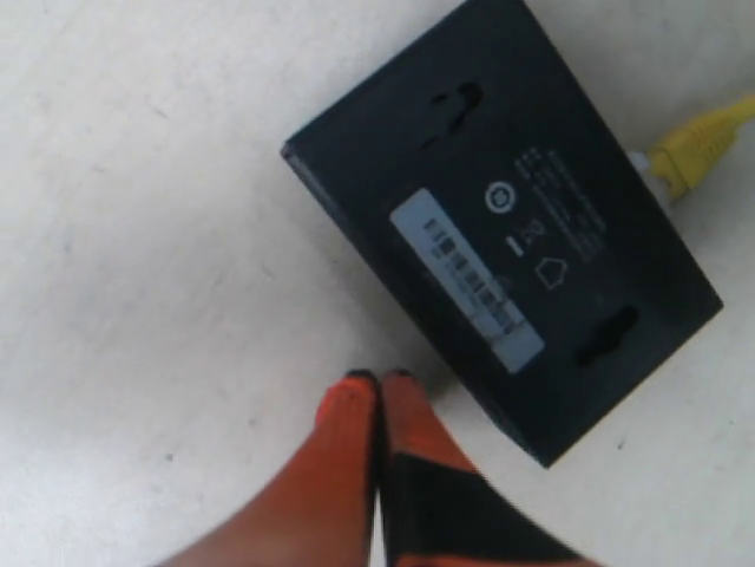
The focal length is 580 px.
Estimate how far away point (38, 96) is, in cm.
10.8
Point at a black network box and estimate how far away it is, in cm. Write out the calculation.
Location: (467, 168)
Edge pixels: (390, 63), (640, 382)
Apparent size = √((640 − 390)² + (382 − 63)²) = 405 px
Actual size ≈ 7.5 cm
Depth = focal length × actual size / apparent size = 580 × 7.5 / 405 = 10.7 cm
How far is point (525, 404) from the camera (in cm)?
10.7
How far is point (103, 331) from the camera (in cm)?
11.3
